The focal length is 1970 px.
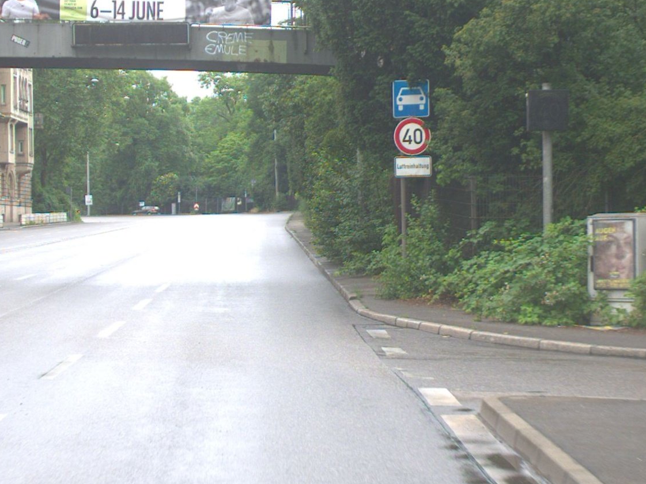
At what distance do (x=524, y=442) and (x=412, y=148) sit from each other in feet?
61.3

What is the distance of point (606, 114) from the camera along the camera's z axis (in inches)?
1154

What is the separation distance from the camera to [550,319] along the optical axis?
25.0 m

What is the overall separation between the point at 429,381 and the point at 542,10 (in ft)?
38.3

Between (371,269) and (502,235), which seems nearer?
(502,235)

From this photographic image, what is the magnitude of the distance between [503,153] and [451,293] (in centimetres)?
227

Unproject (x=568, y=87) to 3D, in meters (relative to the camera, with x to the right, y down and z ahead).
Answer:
(3.46, -2.18, 27.91)

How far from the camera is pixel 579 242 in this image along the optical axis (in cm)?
2683

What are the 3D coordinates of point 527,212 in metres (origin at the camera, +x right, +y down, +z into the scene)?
(3.34, -0.48, 32.39)

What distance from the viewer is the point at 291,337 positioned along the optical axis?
927 inches

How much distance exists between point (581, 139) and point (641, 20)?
22.2 feet

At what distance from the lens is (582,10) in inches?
1104

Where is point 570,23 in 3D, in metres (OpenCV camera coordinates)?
(3.51, -3.08, 28.09)

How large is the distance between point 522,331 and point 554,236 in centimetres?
527

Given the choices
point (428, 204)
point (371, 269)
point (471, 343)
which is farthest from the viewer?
point (371, 269)

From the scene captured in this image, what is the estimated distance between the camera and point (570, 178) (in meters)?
28.0

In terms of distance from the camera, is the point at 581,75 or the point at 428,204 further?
the point at 428,204

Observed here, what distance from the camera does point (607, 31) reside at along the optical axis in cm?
3046

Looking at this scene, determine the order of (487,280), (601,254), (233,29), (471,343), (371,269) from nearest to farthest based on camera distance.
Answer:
(471,343)
(601,254)
(487,280)
(371,269)
(233,29)

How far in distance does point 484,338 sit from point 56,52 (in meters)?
20.3

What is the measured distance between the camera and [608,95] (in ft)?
96.8

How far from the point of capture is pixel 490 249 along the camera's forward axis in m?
29.5

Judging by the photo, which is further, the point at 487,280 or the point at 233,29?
the point at 233,29
